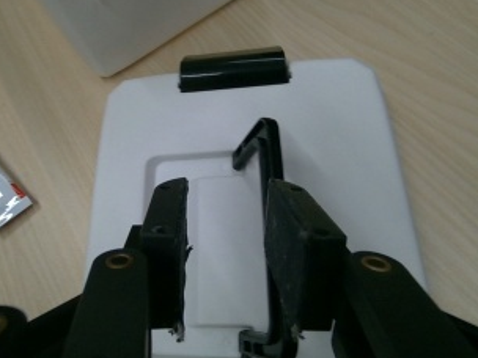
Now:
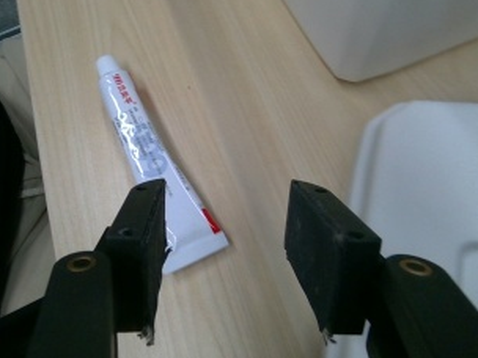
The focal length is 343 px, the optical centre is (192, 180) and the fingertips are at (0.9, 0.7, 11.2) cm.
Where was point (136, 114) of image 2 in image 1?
out of view
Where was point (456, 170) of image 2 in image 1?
[147, 117]
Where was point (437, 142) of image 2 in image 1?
[137, 103]
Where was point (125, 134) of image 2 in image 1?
out of view
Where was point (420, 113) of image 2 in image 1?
[127, 88]
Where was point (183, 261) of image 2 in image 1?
[1, 221]
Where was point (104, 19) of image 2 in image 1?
out of view
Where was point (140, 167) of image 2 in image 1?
out of view
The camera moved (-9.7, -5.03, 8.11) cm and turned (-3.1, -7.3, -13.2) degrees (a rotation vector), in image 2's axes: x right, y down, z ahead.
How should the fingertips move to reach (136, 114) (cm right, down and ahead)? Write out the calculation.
Match in image 1: out of view, so can't triangulate
Depth by eye ~ 18.6 cm
Right of the camera = (x - centre x) * depth / focal length = (136 - 192) * 18.6 / 343 = -3.0 cm
Down from the camera = (y - centre y) * depth / focal length = (114 - 180) * 18.6 / 343 = -3.6 cm
Offset = (right, down, depth) - fingertips = (-3.0, -3.6, 18.6) - (0.9, 0.7, 11.2) = (-3.9, -4.3, 7.4) cm
If I closed now, would that point be between the fingertips? no
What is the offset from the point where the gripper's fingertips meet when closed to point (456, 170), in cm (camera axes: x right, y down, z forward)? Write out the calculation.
Match in image 1: (147, 117)
Lens distortion: small
Corrected for the turn = (147, 117) rotated by (3.1, 7.3, 13.2) degrees = (208, 94)
Shift in x = 208 - 456 = -248 px
Pixels from centre = 208 - 192 = 16 px
Depth = (focal length * move right - pixels from centre * move ahead) / shift = (343 * (-9.7) - 16 * 8.11) / (-248) = (-3327.1 - 129.76) / (-248) = -3456.86 / (-248) = 13.9 cm
Right of the camera = (x - centre x) * depth / focal length = (456 - 192) * 13.9 / 343 = 10.7 cm
Down from the camera = (y - centre y) * depth / focal length = (170 - 180) * 13.9 / 343 = -0.4 cm
Offset = (right, down, depth) - fingertips = (10.7, -0.4, 13.9) - (0.9, 0.7, 11.2) = (9.8, -1.1, 2.7) cm
If I closed now, would that point be between the fingertips? no
